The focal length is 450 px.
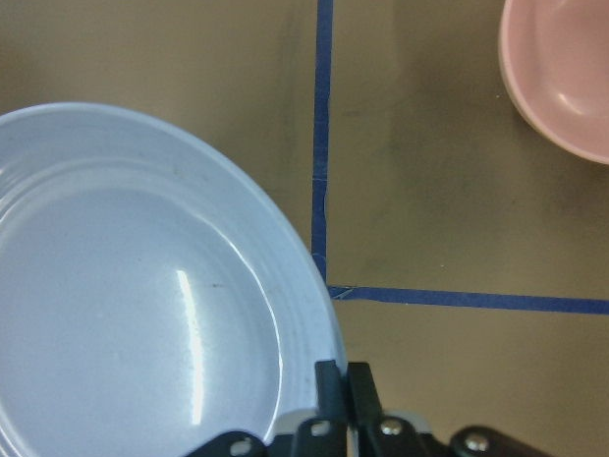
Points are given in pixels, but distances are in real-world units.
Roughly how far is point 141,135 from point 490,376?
266 mm

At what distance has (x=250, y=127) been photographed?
302mm

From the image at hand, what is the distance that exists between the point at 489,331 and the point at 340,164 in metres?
0.15

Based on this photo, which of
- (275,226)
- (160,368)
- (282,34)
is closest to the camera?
(275,226)

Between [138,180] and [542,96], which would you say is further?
[542,96]

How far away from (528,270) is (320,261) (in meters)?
0.14

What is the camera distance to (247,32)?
29.3 cm

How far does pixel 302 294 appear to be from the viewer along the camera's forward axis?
0.20m

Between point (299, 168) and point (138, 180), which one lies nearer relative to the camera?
point (138, 180)

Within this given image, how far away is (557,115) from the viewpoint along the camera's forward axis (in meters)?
0.26

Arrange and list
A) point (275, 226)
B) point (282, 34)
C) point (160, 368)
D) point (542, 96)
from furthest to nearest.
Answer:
point (282, 34), point (542, 96), point (160, 368), point (275, 226)

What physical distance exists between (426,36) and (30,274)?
0.841 feet

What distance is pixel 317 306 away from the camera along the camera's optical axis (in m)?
0.19

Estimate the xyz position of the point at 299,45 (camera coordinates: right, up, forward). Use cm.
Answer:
(-0.3, 11.7, 29.0)

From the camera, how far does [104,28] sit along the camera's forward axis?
30.3cm

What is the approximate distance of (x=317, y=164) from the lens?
0.985ft

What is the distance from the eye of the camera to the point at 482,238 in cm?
29.4

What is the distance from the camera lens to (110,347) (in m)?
0.22

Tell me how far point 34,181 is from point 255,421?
14.5 centimetres

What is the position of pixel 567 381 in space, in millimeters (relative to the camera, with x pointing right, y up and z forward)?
(176, -103, 301)

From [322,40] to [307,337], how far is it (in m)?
0.19

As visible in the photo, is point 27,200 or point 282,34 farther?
point 282,34

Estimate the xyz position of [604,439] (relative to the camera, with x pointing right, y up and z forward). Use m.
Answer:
(0.204, -0.144, 0.305)
